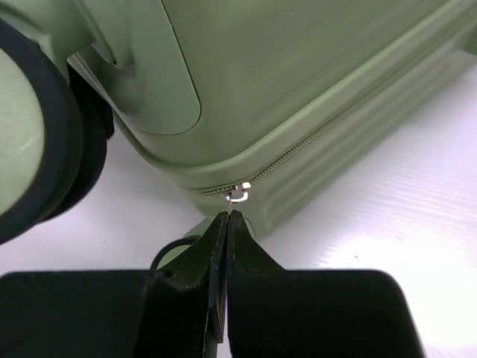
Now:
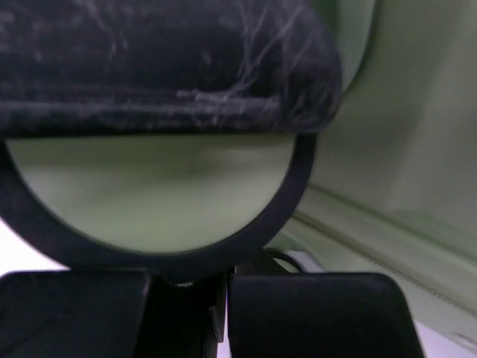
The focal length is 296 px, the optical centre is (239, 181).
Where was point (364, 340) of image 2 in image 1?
on the gripper
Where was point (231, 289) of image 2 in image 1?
on the gripper
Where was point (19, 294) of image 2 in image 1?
on the gripper
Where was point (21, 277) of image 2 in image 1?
on the gripper
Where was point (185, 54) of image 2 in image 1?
out of view
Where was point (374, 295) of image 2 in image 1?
on the gripper
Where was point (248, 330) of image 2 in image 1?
on the gripper
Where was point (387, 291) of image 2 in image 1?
on the gripper
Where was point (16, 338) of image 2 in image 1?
on the gripper
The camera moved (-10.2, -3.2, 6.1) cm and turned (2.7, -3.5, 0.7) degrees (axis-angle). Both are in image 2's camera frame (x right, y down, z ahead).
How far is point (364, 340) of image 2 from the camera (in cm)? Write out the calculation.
In image 1: it moves with the camera, so can't triangulate
Depth by eye ≈ 2.8 cm
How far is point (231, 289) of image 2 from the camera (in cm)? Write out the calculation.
In image 1: it moves with the camera, so can't triangulate
Depth by eye ≈ 3.3 cm
